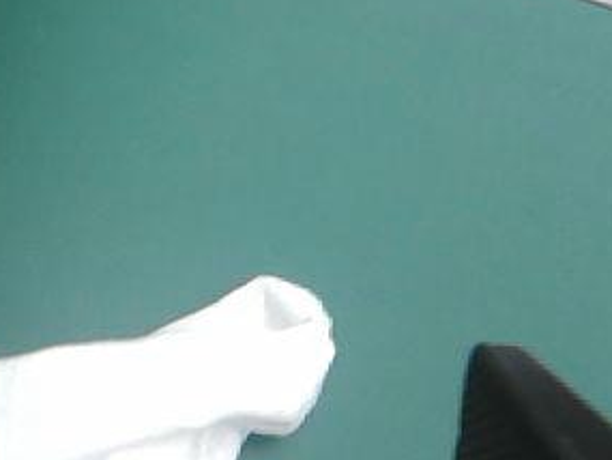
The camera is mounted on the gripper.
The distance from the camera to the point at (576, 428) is 102 mm.
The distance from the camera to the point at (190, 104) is 461 mm.
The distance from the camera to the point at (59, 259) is 424 mm.
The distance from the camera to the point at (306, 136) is 468 mm.
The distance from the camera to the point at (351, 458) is 422 mm.
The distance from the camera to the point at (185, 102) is 461 mm.
